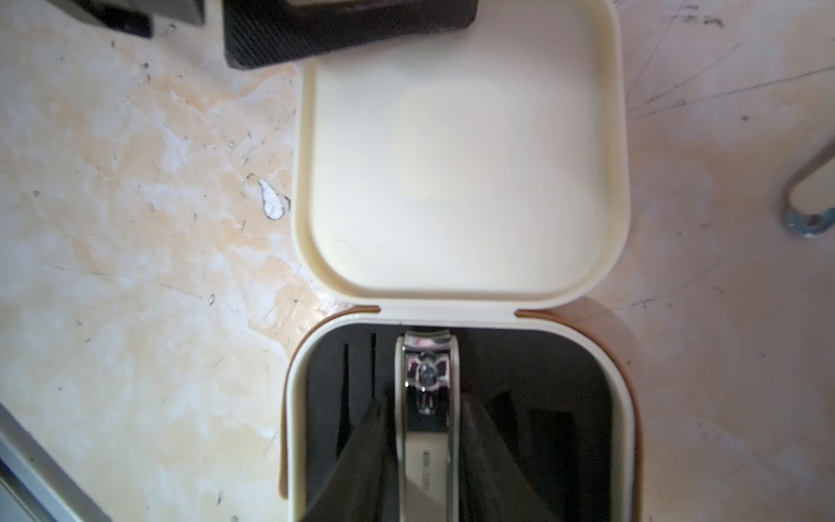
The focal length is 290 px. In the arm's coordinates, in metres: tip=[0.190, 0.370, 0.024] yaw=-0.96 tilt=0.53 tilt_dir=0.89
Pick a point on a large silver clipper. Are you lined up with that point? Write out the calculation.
Large silver clipper: pixel (426, 375)
Where the gripper would land: (418, 425)
Gap right in the picture ~ 0.003 m
Gap up in the picture ~ 0.016 m
Picture right, in the arm's axes = (cos(yaw), sin(yaw)) = (cos(-0.96), sin(-0.96)) = (0.574, -0.819)
Picture up, in the arm's axes = (-sin(yaw), cos(yaw)) = (0.819, 0.574)
Move = gap right * picture right + gap up * picture up = 0.003 * (0.574, -0.819) + 0.016 * (0.819, 0.574) = (0.015, 0.007) m
Target = tip + move = (0.190, 0.370) + (0.015, 0.007) = (0.205, 0.377) m
Length of the move = sqrt(0.015**2 + 0.007**2) = 0.017 m
Lined up (within 0.02 m)? 0.017 < 0.02, so yes
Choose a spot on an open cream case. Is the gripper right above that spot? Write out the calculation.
Open cream case: pixel (461, 180)
Where the gripper would land: (418, 425)
Gap right in the picture ~ 0.013 m
Gap up in the picture ~ 0.076 m
Picture right, in the arm's axes = (cos(yaw), sin(yaw)) = (cos(-0.96), sin(-0.96)) = (0.574, -0.819)
Picture up, in the arm's axes = (-sin(yaw), cos(yaw)) = (0.819, 0.574)
Move = gap right * picture right + gap up * picture up = 0.013 * (0.574, -0.819) + 0.076 * (0.819, 0.574) = (0.070, 0.033) m
Target = tip + move = (0.190, 0.370) + (0.070, 0.033) = (0.260, 0.403) m
Length of the move = sqrt(0.070**2 + 0.033**2) = 0.077 m
Lined up (within 0.02 m)? 0.077 >= 0.02, so no
